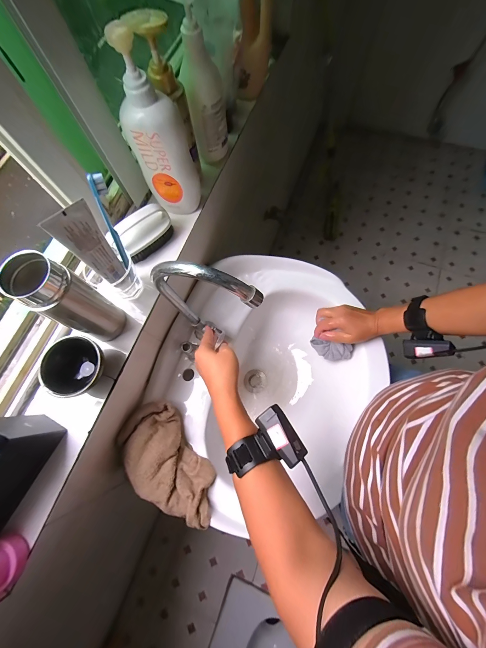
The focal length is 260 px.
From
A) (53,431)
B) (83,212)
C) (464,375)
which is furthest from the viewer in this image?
(464,375)

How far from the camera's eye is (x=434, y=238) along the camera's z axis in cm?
152.1

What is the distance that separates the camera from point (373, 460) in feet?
1.262

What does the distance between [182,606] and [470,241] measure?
2.169 m

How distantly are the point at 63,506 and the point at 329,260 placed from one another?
64.76 inches

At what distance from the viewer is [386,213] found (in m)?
1.548

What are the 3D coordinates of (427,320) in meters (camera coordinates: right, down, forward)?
(0.305, -0.006, 0.436)

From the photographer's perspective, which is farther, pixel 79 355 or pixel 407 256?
pixel 407 256

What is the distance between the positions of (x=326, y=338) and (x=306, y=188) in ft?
4.335

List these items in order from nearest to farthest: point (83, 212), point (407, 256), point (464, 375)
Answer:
point (83, 212) → point (464, 375) → point (407, 256)

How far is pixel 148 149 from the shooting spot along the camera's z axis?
1.243 ft

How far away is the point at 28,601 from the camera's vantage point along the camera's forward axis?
33.23 inches

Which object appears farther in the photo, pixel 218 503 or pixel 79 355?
pixel 218 503

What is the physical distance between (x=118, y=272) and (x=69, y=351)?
141 millimetres

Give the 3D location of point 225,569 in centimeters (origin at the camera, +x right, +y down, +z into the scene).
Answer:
(-6.4, 87.5, 93.8)

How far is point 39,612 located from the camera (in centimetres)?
83.4

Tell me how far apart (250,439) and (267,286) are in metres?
0.376

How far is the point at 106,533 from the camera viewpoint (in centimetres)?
108.2

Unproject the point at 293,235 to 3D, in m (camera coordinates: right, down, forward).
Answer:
(0.297, -0.526, 1.563)

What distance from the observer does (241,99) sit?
1.932 feet

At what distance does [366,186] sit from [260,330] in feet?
4.922

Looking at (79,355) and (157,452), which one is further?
(157,452)

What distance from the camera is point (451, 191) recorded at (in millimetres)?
1596
